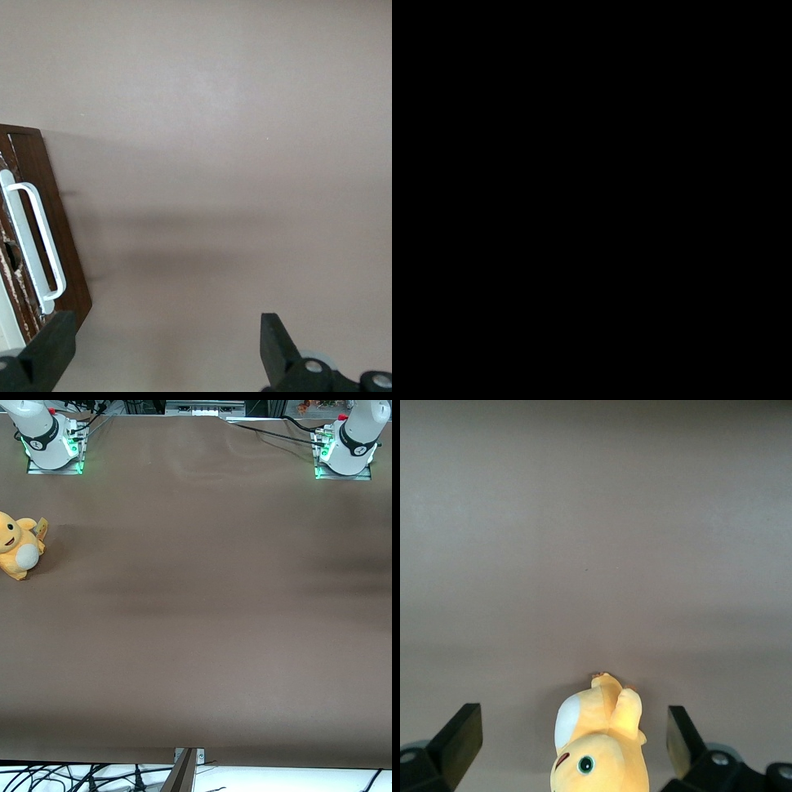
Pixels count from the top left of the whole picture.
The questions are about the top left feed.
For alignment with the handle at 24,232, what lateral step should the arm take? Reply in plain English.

With respect to the gripper tips, the lateral displacement of the handle at 24,232 is 21.2 centimetres to the left.

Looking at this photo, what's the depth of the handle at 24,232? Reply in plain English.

The scene depth at the handle at 24,232 is 43.5 centimetres.

